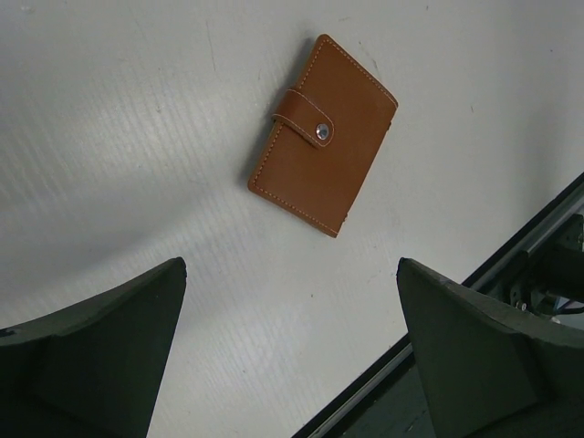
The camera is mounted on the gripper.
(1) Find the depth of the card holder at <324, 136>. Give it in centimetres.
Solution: 21.7
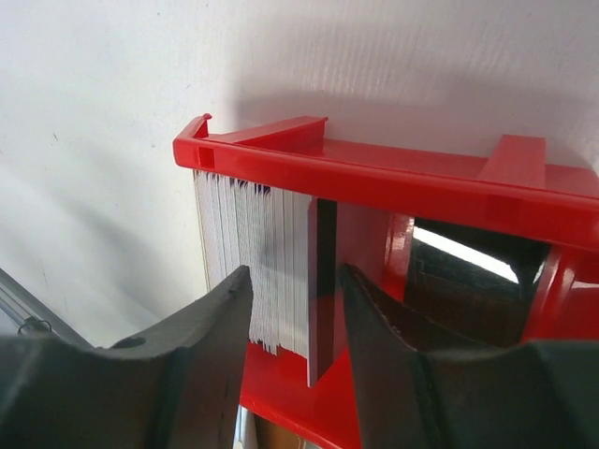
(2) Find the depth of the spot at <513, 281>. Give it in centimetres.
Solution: 14.8
